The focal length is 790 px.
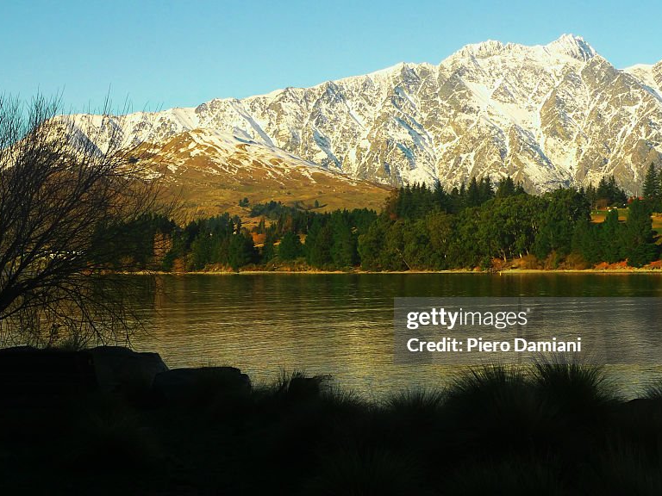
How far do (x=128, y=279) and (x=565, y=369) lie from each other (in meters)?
12.8

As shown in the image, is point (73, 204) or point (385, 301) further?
point (385, 301)

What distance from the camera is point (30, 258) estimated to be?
1999 centimetres

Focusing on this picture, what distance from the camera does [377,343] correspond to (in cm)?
3777

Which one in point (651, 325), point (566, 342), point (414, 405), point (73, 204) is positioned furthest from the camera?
point (651, 325)

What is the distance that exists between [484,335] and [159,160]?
992 inches

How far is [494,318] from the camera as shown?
58187mm

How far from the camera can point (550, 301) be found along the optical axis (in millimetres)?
69969

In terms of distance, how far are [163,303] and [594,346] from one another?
142ft

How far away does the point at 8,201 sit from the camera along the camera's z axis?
19.6m

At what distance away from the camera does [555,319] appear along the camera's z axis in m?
52.3

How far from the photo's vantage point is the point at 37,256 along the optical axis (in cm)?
2024

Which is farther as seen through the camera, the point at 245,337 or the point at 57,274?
the point at 245,337

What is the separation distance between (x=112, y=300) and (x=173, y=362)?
981 centimetres

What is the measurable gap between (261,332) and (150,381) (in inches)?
935

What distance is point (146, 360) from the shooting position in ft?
70.5

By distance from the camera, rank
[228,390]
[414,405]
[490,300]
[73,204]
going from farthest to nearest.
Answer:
[490,300]
[73,204]
[228,390]
[414,405]

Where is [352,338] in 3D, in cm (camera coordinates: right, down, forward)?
(105, 457, 3995)

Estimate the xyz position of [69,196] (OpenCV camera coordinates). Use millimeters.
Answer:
(-6664, -1306, 20047)

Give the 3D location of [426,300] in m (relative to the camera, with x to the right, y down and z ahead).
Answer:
(8.97, 5.00, 75.23)

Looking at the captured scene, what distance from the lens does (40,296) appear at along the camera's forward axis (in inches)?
868

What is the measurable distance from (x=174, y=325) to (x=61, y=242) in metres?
29.1

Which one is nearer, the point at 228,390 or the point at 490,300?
the point at 228,390
